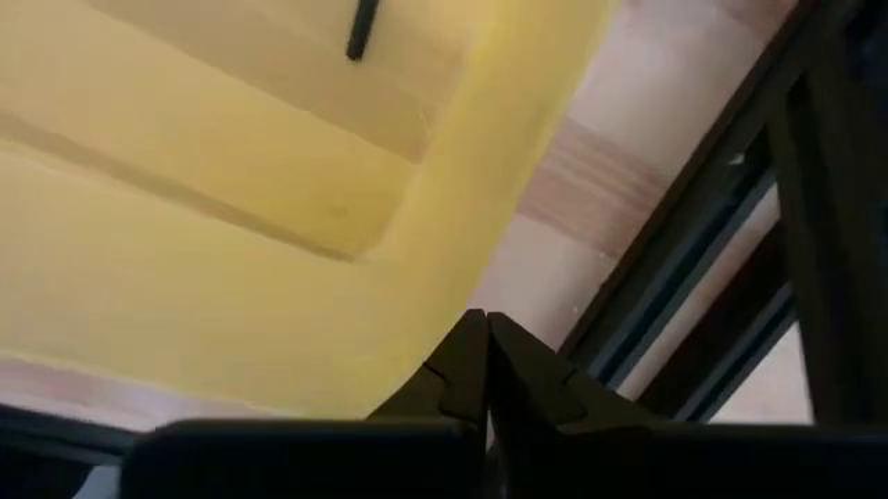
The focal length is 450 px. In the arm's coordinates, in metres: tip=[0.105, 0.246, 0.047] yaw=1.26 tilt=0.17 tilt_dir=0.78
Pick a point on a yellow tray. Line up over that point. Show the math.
Yellow tray: pixel (260, 187)
Where the gripper would land: (449, 233)
Error right in the image ~ -0.063 m
Error up in the image ~ 0.021 m
Image right, in the arm's axes = (cos(yaw), sin(yaw)) = (cos(1.26), sin(1.26)) = (0.306, 0.952)
Image up, in the arm's axes = (-sin(yaw), cos(yaw)) = (-0.952, 0.306)
Move = error right * image right + error up * image up = -0.063 * (0.306, 0.952) + 0.021 * (-0.952, 0.306) = (-0.039, -0.054) m
Target = tip + move = (0.105, 0.246) + (-0.039, -0.054) = (0.066, 0.192) m
Distance to move = sqrt((-0.039)**2 + (-0.054)**2) = 0.067 m
Already lined up (within 0.02 m)? 0.067 >= 0.02, so no
